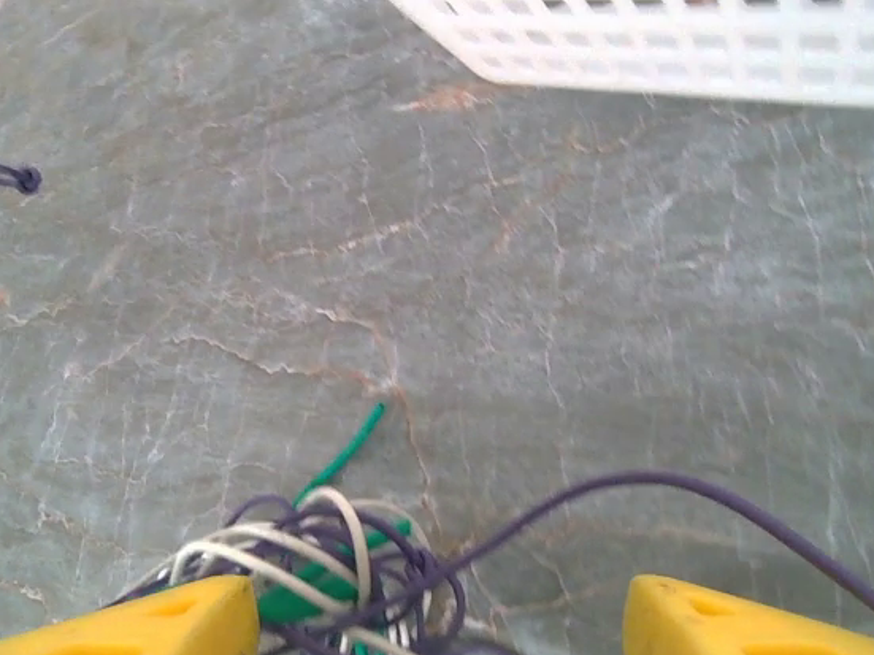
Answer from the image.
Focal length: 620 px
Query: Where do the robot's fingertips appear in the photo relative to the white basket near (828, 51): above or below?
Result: below
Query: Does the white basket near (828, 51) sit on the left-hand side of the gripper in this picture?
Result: no
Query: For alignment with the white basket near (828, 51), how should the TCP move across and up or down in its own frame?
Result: 8 cm to the right, then 8 cm up
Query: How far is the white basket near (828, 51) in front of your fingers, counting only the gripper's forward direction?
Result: about 7 cm
